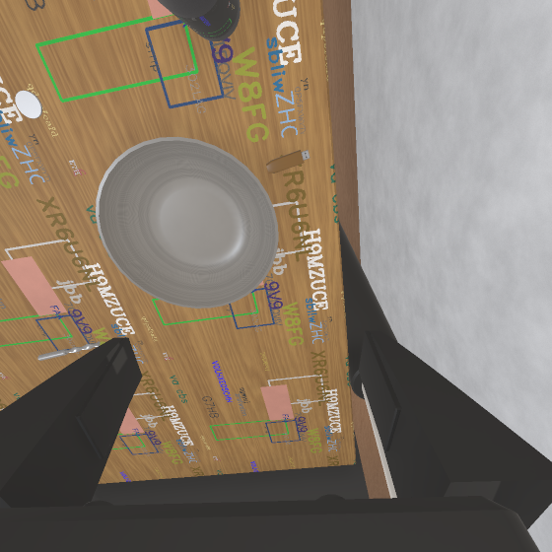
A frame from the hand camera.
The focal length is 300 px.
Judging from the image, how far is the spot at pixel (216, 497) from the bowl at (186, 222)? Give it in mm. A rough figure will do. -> The actual distance between the spot at pixel (216, 497) and the bowl at (186, 222) is close to 538 mm.
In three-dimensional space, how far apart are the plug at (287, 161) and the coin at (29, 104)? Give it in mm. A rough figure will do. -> The actual distance between the plug at (287, 161) and the coin at (29, 104) is close to 249 mm.
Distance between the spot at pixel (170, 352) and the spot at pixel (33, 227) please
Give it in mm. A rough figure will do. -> The spot at pixel (170, 352) and the spot at pixel (33, 227) are 231 mm apart.
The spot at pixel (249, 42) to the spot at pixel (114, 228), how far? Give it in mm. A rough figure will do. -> Straight-line distance, the spot at pixel (249, 42) to the spot at pixel (114, 228): 220 mm.
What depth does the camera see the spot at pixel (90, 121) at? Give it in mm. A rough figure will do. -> The spot at pixel (90, 121) sits 292 mm from the camera.
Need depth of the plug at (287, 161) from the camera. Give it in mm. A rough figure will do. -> The image puts the plug at (287, 161) at a depth of 300 mm.
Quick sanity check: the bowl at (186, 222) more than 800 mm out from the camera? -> Nope.
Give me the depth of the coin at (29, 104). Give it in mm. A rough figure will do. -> In this image, the depth of the coin at (29, 104) is roughly 284 mm.
